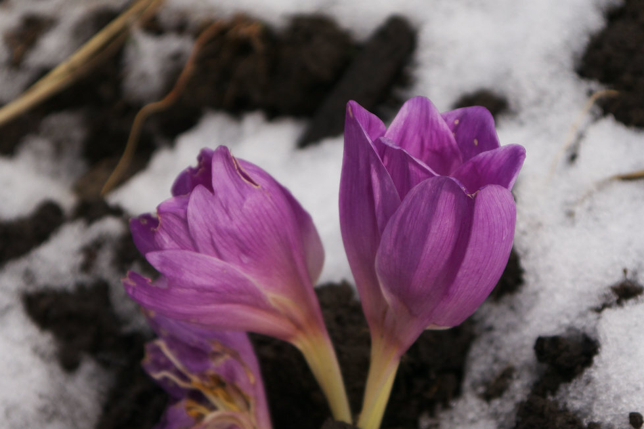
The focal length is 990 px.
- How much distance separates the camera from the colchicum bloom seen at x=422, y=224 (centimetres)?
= 22.0
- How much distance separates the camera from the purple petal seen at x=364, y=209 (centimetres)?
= 23.1
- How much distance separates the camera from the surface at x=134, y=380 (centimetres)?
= 31.4
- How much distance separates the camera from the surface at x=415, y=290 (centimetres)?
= 22.9
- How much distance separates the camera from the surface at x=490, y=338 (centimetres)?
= 28.8
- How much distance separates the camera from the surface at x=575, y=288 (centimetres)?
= 27.8
